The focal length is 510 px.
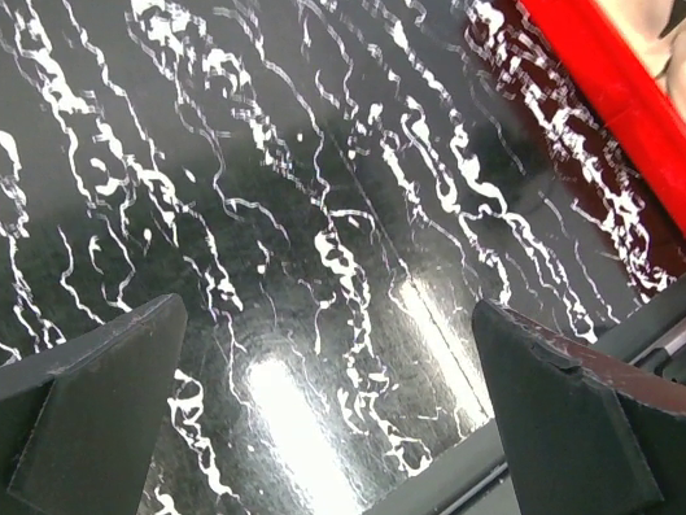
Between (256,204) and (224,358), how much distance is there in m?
0.126

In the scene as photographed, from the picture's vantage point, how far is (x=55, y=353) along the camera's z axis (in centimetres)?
9.5

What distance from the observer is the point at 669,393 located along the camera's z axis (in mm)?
82

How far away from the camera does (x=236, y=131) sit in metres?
0.427

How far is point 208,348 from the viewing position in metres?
0.370

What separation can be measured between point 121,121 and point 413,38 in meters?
0.300

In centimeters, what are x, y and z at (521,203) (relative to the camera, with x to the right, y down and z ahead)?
(17.5, -5.3, 49.5)

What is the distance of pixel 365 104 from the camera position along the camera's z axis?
0.474 metres

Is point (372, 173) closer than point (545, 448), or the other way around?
point (545, 448)

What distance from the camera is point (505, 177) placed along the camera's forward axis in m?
0.498

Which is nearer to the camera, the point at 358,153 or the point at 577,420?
the point at 577,420

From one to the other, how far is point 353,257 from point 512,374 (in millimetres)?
306

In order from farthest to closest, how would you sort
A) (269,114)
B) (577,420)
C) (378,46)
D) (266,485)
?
1. (378,46)
2. (269,114)
3. (266,485)
4. (577,420)

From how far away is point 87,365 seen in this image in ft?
0.302

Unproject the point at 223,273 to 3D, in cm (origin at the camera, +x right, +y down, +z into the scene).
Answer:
(-9.2, 1.2, 38.9)

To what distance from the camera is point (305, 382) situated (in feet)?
1.262

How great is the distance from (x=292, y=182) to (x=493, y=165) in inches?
8.09

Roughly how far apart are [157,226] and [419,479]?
0.918 feet

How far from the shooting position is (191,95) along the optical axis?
0.423 metres

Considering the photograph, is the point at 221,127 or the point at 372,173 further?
the point at 372,173

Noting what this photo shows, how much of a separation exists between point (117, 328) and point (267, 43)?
0.411 meters

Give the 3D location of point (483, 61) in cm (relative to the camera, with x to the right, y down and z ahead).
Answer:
(14.9, -20.9, 53.5)

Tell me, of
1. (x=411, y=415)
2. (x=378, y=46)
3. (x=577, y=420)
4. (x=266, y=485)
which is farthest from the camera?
(x=378, y=46)
